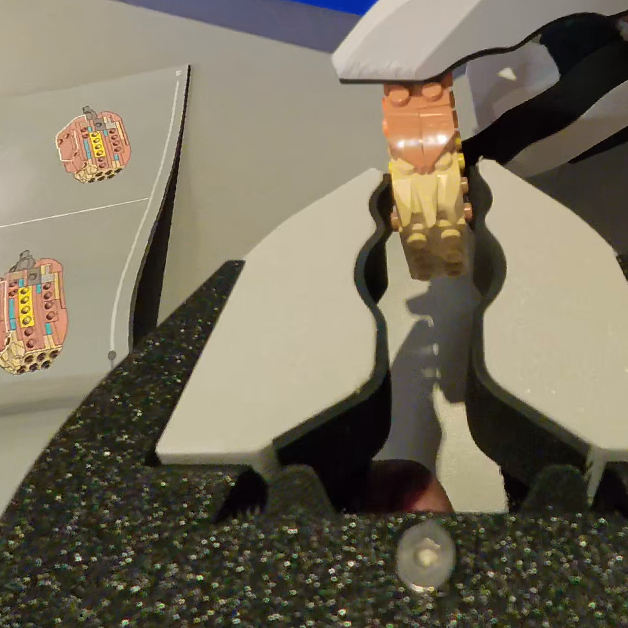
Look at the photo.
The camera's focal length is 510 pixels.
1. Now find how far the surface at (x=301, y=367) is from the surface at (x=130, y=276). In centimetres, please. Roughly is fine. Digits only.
16
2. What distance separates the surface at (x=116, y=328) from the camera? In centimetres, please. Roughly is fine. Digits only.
22
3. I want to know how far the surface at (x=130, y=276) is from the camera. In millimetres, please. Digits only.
227
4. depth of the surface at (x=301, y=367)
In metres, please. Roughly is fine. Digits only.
0.08
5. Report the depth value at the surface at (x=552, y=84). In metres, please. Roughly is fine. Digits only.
0.15
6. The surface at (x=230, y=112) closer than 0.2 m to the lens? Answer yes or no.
No
